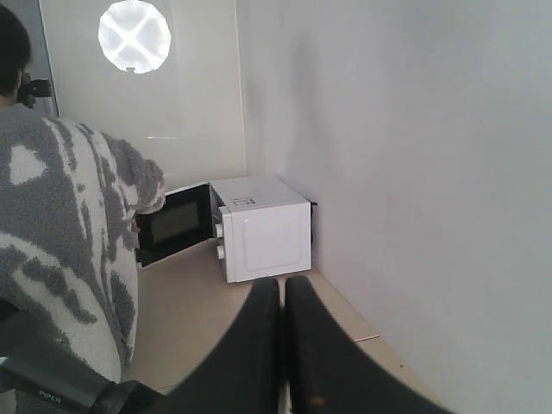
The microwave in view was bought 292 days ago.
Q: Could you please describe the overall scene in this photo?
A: A person in a patterned fleecy top stands at the left, reaching towards an appliance with its door open on a light brown surface. Pale walls surround the area, and a bright round light or reflection shows on the panel at the back. Dark parts of robotic equipment are visible in the foreground.
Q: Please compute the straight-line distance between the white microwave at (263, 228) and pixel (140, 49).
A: around 1.16 m
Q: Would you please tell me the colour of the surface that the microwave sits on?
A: Light brown or tan.
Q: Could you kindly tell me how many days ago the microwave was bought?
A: The microwave was bought 292 days ago.
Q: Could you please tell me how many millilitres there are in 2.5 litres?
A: There are 2,500 millilitres in 2.5 litres.
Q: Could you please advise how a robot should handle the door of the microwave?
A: Move the door slowly and gently along its hinge, keeping clear of the person's hand.
